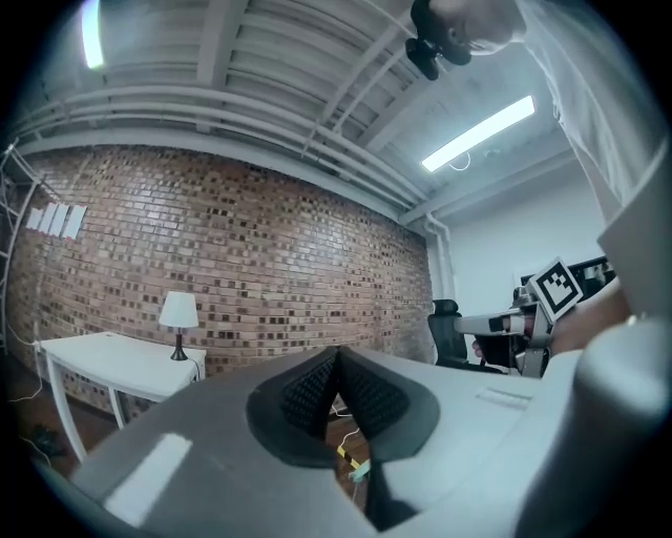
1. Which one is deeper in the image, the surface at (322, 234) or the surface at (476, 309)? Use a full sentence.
Of the pair the surface at (476, 309) and the surface at (322, 234), the one farther out is the surface at (476, 309).
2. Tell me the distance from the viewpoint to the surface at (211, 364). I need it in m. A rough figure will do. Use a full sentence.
The z-distance from the camera to the surface at (211, 364) is 0.8 meters.
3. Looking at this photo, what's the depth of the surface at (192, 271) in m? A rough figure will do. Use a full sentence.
In this image, the depth of the surface at (192, 271) is roughly 0.9 meters.
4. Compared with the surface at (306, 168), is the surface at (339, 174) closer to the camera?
No.
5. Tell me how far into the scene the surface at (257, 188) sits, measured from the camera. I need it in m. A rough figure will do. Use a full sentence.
From where the picture was taken, the surface at (257, 188) is about 1.3 meters away.
